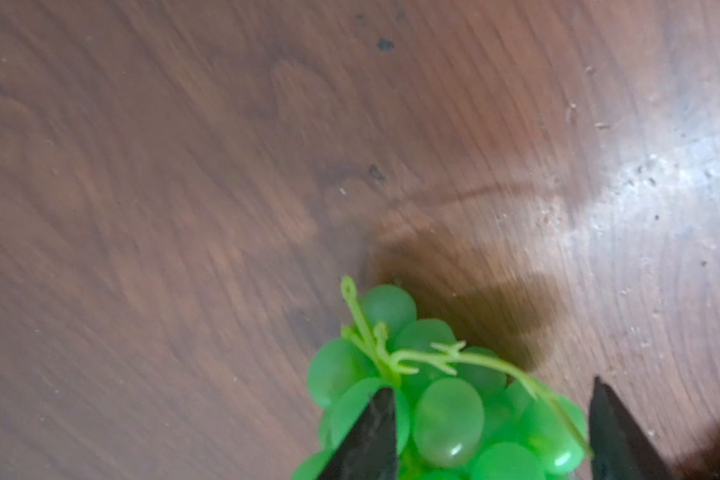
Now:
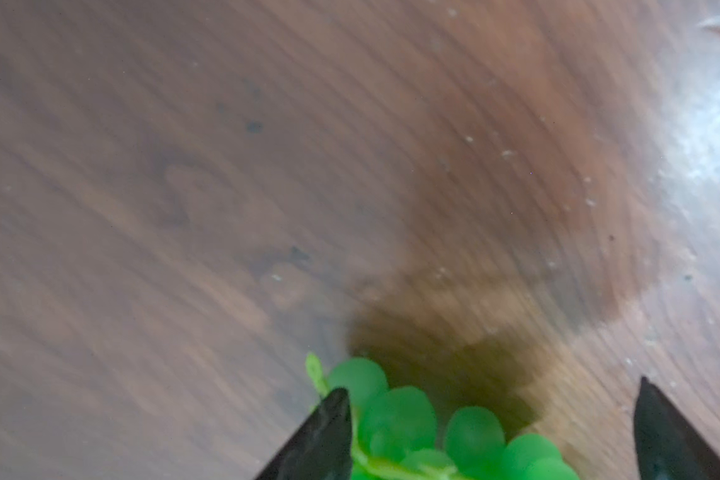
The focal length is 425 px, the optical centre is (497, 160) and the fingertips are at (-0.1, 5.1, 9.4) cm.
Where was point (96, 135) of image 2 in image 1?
[218, 11]
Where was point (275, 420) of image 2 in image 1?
[277, 338]
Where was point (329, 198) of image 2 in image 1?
[427, 127]
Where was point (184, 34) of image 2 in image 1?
out of view
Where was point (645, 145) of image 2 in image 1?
[708, 145]
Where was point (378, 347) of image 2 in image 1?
[413, 277]
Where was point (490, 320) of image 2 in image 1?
[527, 270]
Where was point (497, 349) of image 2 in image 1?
[524, 298]
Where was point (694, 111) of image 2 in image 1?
out of view
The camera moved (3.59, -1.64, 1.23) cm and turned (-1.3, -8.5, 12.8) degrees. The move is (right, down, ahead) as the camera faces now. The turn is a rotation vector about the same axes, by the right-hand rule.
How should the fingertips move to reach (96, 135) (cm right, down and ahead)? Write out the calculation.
Match in image 1: (218, 11)
Lens distortion: small
Without the rotation = (218, 11) rotated by (1.3, 8.5, -12.8) degrees = (275, 67)
Disparity in x = 275 - 96 = 179 px
Pixels from centre = 275 - 497 = -222 px
Depth = (focal length · move right - pixels from centre · move ahead) / disparity = (425 · 3.59 - (-222) · 1.23) / 179 = (1525.75 - (-273.06)) / 179 = 1798.81 / 179 = 10.0 cm
Right of the camera = (x - centre x) · depth / focal length = (96 - 497) · 10.0 / 425 = -9.4 cm
Down from the camera = (y - centre y) · depth / focal length = (135 - 160) · 10.0 / 425 = -0.6 cm
Offset = (right, down, depth) - fingertips = (-9.4, -0.6, 10.0) - (-0.1, 5.1, 9.4) = (-9.3, -5.7, 0.6) cm
Would closing now pinch that exact spot? no
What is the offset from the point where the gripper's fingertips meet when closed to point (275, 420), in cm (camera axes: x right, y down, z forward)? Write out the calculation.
Match in image 1: (277, 338)
Lens distortion: small
Without the rotation = (277, 338) rotated by (1.3, 8.5, -12.8) degrees = (393, 352)
Disparity in x = 393 - 275 = 118 px
Pixels from centre = 393 - 497 = -104 px
Depth = (focal length · move right - pixels from centre · move ahead) / disparity = (425 · 3.59 - (-104) · 1.23) / 118 = (1525.75 - (-127.92)) / 118 = 1653.67 / 118 = 14.0 cm
Right of the camera ≈ -7.3 cm
Down from the camera ≈ 7.9 cm
Offset = (right, down, depth) - fingertips = (-7.3, 7.9, 14.0) - (-0.1, 5.1, 9.4) = (-7.2, 2.8, 4.6) cm
Would closing now pinch that exact spot? no
